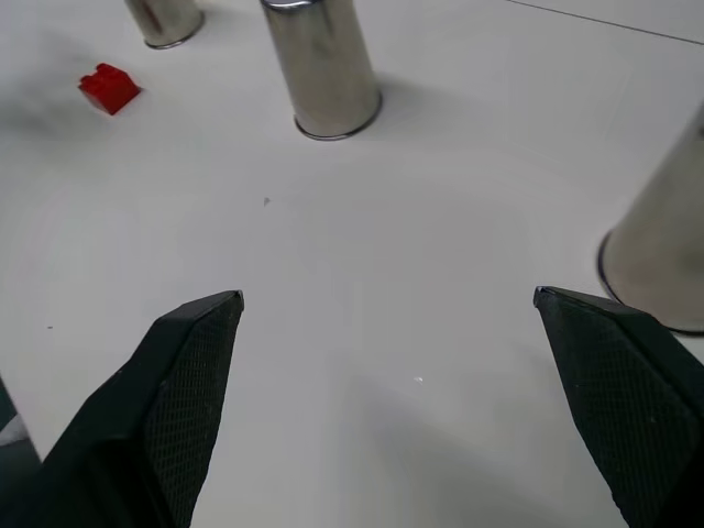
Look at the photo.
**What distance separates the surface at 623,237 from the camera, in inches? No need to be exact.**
7 inches

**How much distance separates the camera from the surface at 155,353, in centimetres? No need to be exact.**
7 centimetres

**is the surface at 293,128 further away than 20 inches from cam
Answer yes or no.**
No

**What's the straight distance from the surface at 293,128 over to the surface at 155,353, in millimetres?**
239 millimetres

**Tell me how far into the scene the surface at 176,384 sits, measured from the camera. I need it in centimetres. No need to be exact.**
7 centimetres

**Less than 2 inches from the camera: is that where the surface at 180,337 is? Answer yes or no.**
No

